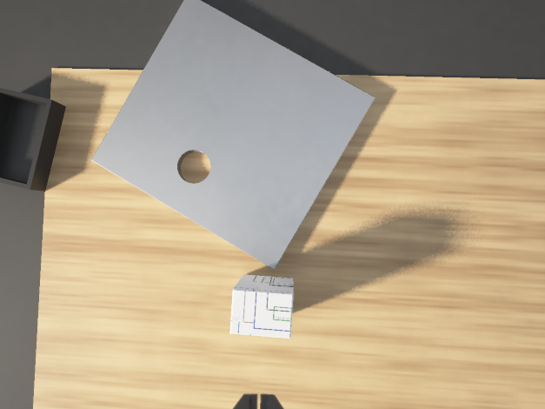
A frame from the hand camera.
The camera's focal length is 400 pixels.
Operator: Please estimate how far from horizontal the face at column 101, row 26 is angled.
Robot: 0 deg
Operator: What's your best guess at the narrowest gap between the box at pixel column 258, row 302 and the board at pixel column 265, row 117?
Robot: 0.006 m
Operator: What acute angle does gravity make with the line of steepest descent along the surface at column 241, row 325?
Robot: 90 deg
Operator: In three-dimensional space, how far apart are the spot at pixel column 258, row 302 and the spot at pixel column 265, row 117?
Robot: 0.134 m
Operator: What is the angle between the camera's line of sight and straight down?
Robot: 3 deg
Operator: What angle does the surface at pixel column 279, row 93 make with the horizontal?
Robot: 0 deg
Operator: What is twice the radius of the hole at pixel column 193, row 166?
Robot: 0.025 m
